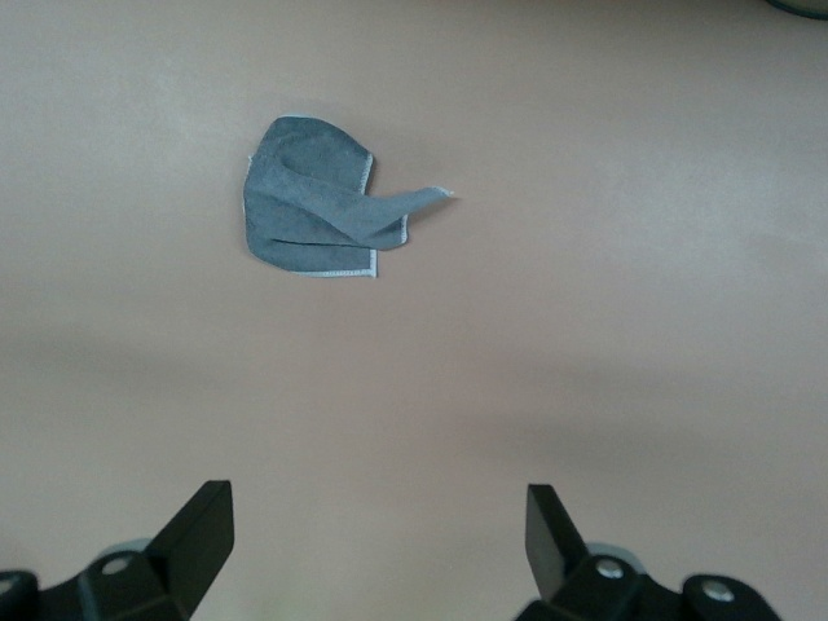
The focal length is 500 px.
From the wrist camera view, is the cloth at pixel (312, 220) on the gripper's left side?
a. Yes b. No
Answer:
a. Yes
Is the cloth at pixel (312, 220) still farther away than 70 cm along the line the tool tip is pointing?
a. No b. Yes
Answer:
a. No
